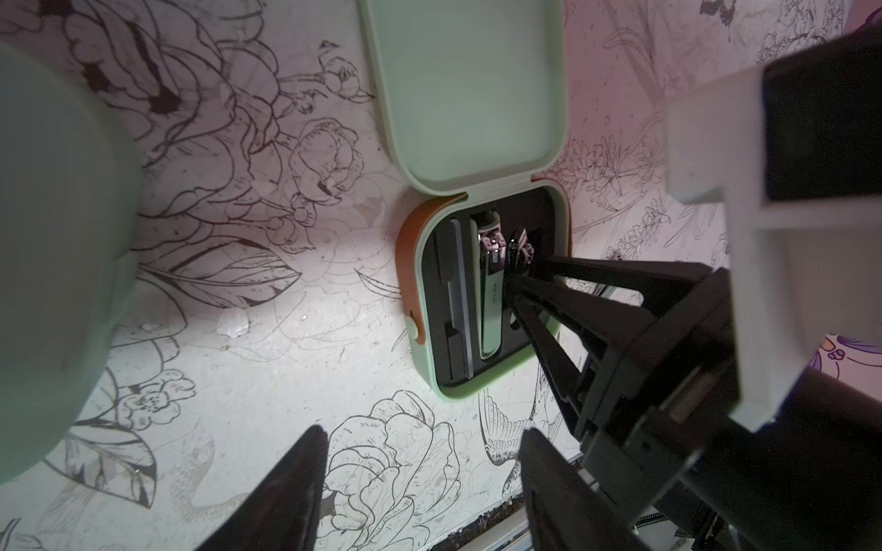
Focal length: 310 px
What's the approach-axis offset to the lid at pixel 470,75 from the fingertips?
0.109 m.

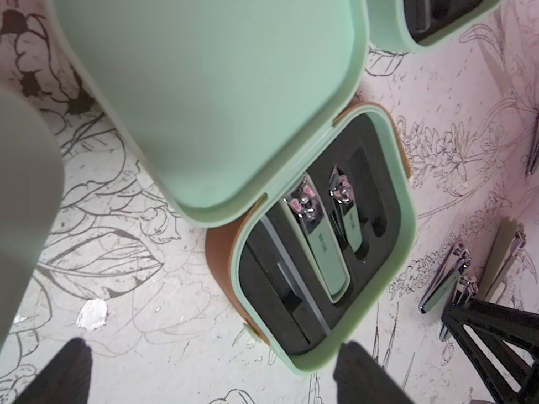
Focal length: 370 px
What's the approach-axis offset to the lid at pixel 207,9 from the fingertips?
0.057 m.

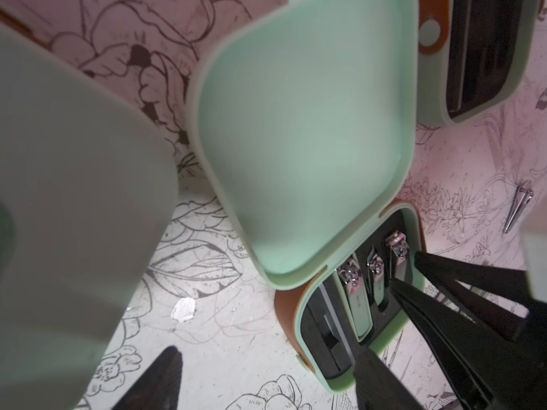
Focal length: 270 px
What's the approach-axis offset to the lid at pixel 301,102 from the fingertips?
0.061 m.

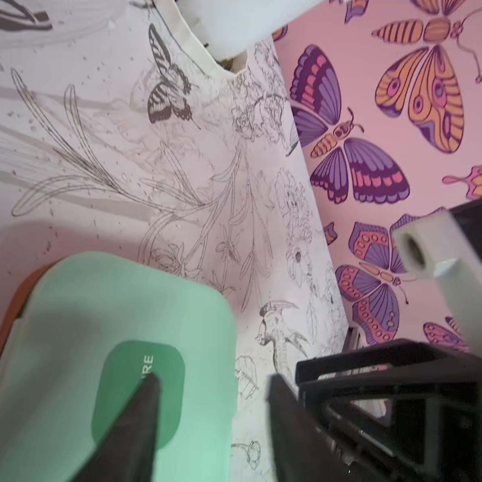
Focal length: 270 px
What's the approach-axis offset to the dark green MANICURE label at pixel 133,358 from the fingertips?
0.022 m.

